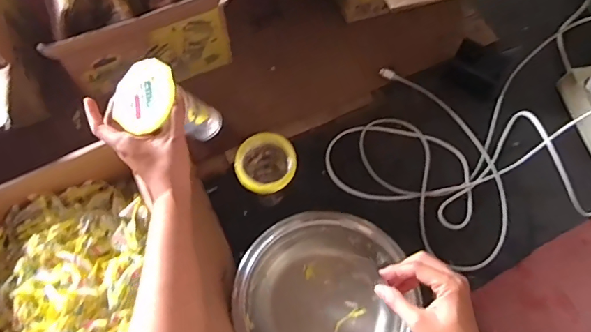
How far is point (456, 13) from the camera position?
2.672 feet

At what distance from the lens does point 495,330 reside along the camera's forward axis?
60.3 centimetres

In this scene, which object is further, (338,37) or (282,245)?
(338,37)

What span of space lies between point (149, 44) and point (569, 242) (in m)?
0.68

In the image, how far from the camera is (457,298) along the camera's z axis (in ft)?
1.35

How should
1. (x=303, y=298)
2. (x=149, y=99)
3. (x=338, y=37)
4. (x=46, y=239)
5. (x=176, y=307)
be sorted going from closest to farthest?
(x=176, y=307)
(x=149, y=99)
(x=46, y=239)
(x=303, y=298)
(x=338, y=37)

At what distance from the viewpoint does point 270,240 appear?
1.952 ft

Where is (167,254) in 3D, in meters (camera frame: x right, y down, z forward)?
(-0.117, 0.081, 0.400)

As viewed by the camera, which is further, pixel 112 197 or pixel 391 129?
pixel 391 129

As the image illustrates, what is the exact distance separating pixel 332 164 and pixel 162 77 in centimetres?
33.0

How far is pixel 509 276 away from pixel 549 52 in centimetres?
41.2

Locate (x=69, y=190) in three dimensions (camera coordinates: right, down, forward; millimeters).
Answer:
(-300, 32, 576)

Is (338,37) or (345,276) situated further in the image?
(338,37)

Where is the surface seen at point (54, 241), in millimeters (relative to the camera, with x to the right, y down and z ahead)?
(-299, 94, 535)

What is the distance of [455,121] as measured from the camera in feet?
2.41

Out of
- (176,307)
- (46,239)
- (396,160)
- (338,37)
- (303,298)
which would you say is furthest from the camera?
(338,37)

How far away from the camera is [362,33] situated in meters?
0.81

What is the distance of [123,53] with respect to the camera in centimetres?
63.9

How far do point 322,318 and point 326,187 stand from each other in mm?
191

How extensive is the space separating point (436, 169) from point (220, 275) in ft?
1.20

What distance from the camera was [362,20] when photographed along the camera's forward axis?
0.80 metres

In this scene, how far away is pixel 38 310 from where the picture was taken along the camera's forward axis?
48.9 cm

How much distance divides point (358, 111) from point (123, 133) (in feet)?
1.35
